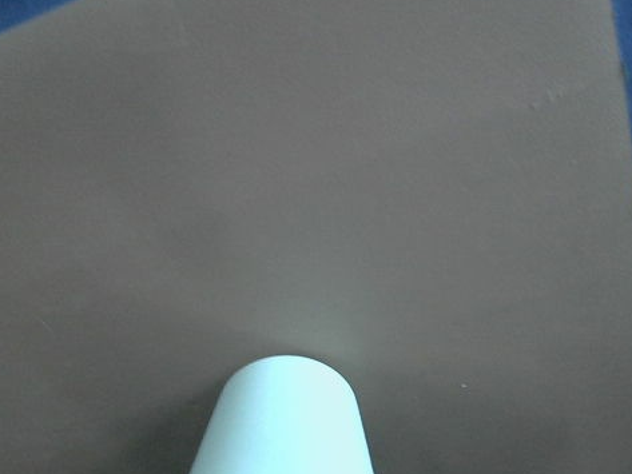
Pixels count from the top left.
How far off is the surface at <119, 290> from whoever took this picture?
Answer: 23.4 centimeters
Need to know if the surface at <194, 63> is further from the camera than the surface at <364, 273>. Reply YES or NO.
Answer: NO
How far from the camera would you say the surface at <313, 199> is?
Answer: 21.4 centimeters
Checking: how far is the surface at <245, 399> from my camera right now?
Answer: 22.8 centimeters
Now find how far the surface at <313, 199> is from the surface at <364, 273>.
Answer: 3.5 centimeters
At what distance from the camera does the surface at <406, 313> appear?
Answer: 23.6 centimeters
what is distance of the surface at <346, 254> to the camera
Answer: 22.4 centimeters
